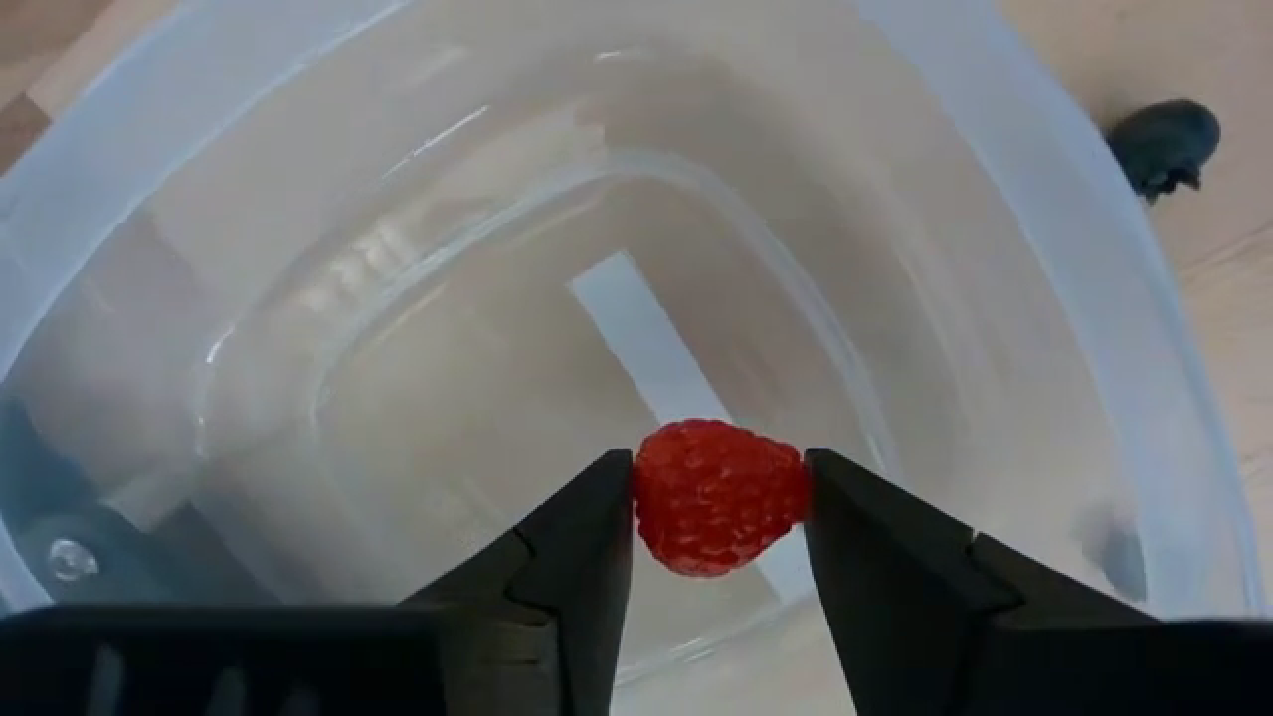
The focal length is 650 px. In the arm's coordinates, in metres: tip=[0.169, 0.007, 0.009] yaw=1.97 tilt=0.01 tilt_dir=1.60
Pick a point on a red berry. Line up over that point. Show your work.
Red berry: at (719, 494)
Where the gripper would land: (701, 477)
Offset right in the picture ~ 0.001 m
Offset up in the picture ~ 0.004 m
Picture right, in the arm's axes = (cos(yaw), sin(yaw)) = (cos(1.97), sin(1.97)) = (-0.389, 0.921)
Picture up, in the arm's axes = (-sin(yaw), cos(yaw)) = (-0.921, -0.389)
Move = offset right * picture right + offset up * picture up = 0.001 * (-0.389, 0.921) + 0.004 * (-0.921, -0.389) = (-0.004, -0.001) m
Target = tip + move = (0.169, 0.007) + (-0.004, -0.001) = (0.165, 0.006) m
Distance to move = sqrt((-0.004)**2 + (-0.001)**2) = 0.004 m
Lined up before the move (within 0.02 m)? 0.004 < 0.02, so yes
